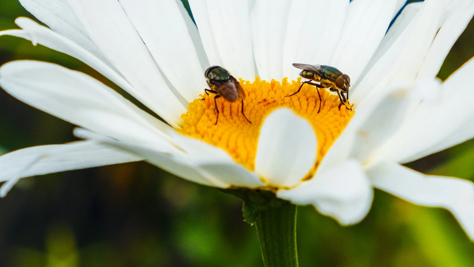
Q1. How long does the pollen on flower center measure from end to end?
A1. 2.2 centimetres

Q2. Quick one: depth of the white petal at (146, 3)?
A2. 11.8 centimetres

